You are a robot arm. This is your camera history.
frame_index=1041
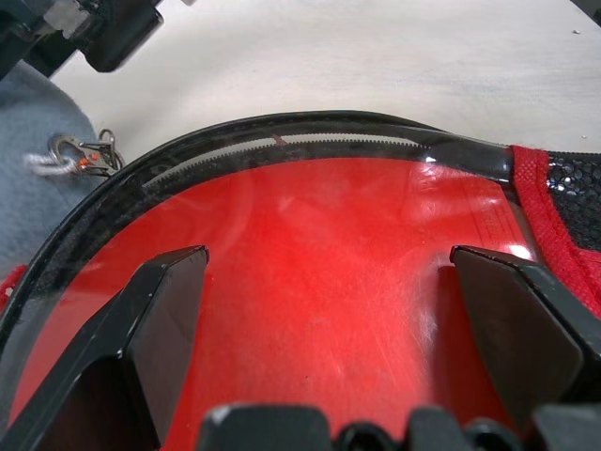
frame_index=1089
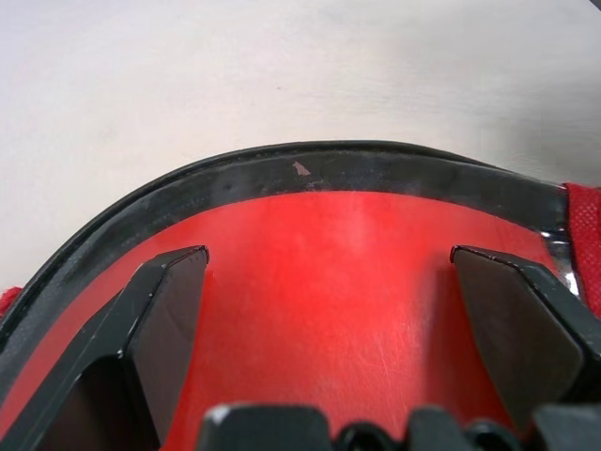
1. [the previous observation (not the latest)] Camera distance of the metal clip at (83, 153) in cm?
13.7 centimetres
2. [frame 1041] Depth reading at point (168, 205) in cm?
12.4 centimetres
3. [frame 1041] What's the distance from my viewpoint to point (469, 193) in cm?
11.8 centimetres
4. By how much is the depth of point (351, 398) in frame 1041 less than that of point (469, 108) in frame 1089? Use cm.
9.0 centimetres
